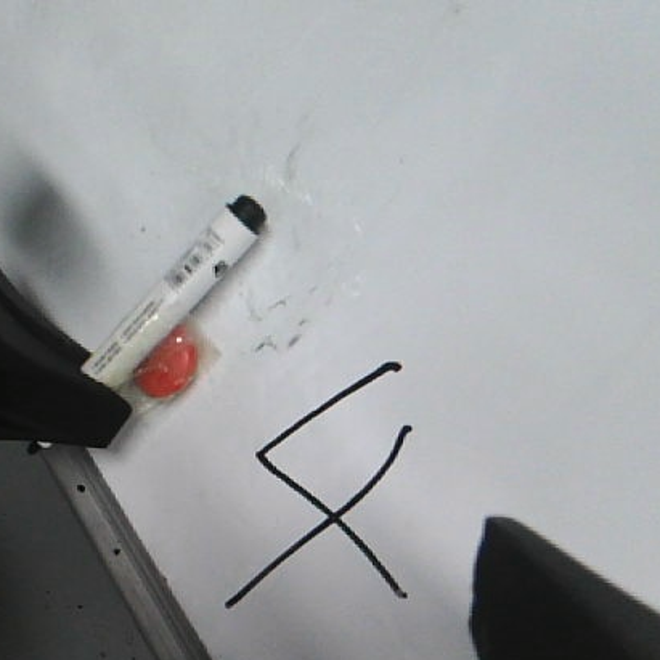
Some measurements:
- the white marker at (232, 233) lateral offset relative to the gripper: right: 0.007 m
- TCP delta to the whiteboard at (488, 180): right: 0.084 m, then up: 0.040 m, then forward: 0.145 m
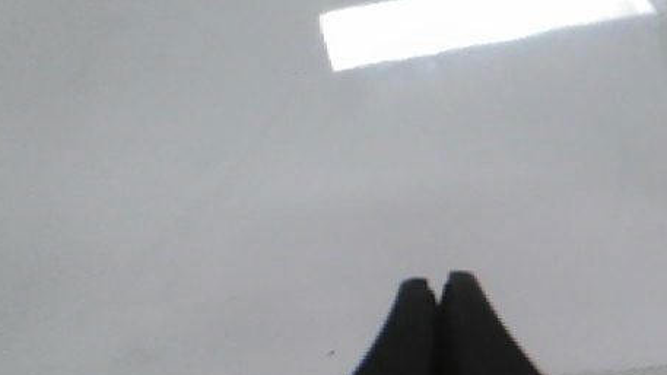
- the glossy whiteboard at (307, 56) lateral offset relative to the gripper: left: 0.042 m
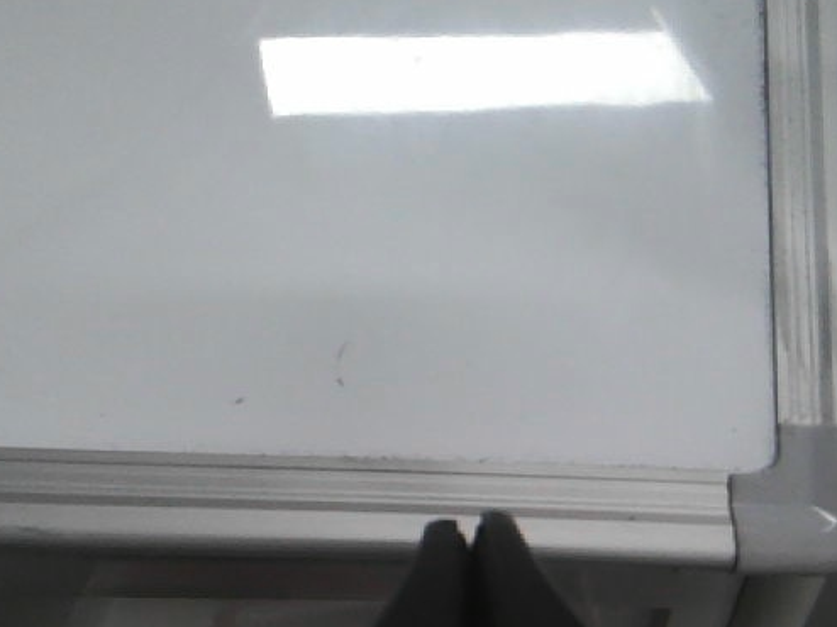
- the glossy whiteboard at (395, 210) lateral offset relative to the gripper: left: 0.017 m
